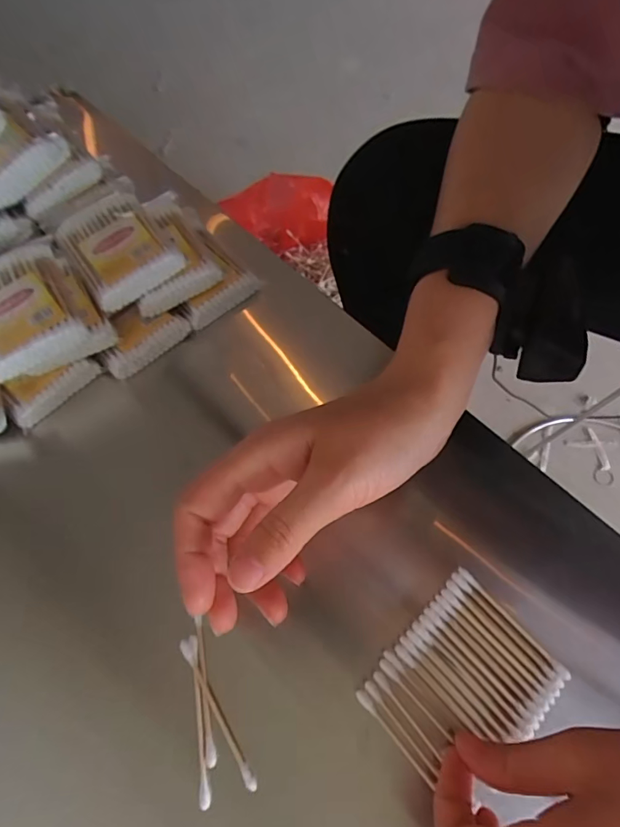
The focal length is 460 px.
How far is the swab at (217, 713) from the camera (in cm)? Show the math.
Opposite edges: (186, 639), (251, 792)
Physical size ≈ 8.0 cm
Apparent size = √((251 − 186)² + (792 − 639)²) = 166 px
Depth = focal length × physical size ÷ apparent size = 460 × 8.0 ÷ 166 = 22.2 cm
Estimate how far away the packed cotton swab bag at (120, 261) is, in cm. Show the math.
Opposite edges: (87, 206), (145, 295)
Physical size ≈ 6.7 cm
Apparent size = √((145 − 87)² + (295 − 206)²) = 106 px
Depth = focal length × physical size ÷ apparent size = 460 × 6.7 ÷ 106 = 29.1 cm
